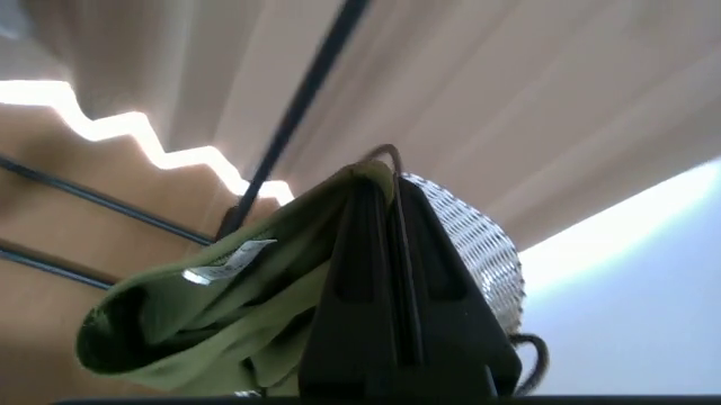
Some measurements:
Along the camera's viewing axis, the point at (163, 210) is 76.0 cm out.
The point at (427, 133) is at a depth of 75.5 cm.
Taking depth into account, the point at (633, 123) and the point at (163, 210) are 94.2 cm apart.
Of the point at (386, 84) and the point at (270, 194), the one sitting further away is the point at (270, 194).
